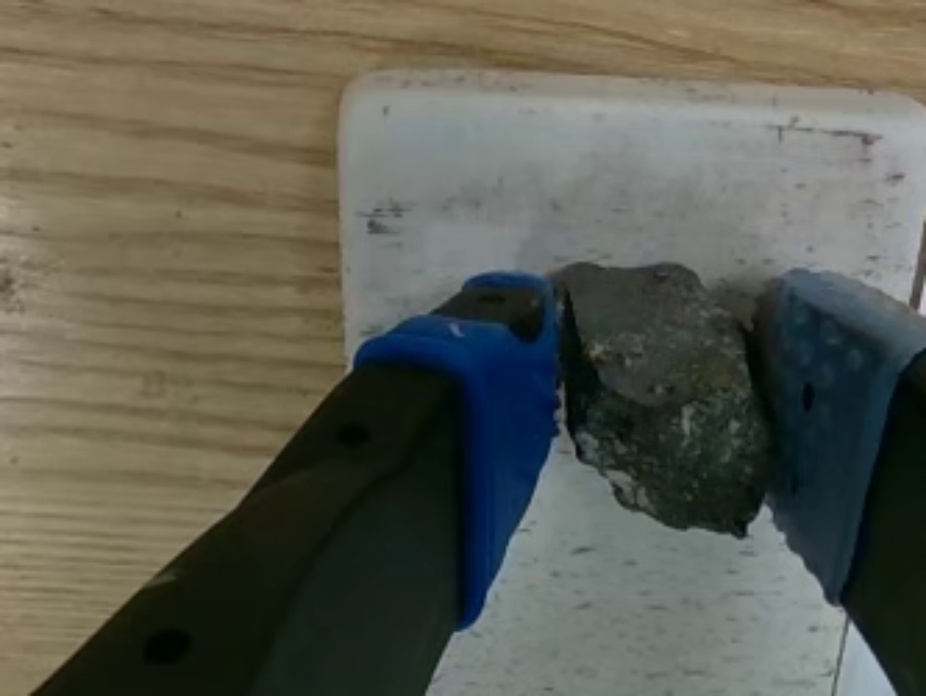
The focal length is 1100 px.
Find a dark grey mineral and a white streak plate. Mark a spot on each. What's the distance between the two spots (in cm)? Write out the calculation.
Dark grey mineral: at (654, 388), depth ≈ 12.1 cm
White streak plate: at (638, 171), depth ≈ 11.1 cm
Offset across the image ≈ 2.3 cm
Depth offset = 12.1 − 11.1 = 1.0 cm
Distance = √(offset across the image² + depth offset²) = √(2.3² + 1.0²) = 2.5 cm
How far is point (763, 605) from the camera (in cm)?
13.3
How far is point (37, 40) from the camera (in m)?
0.117
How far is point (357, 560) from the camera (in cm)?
9.1
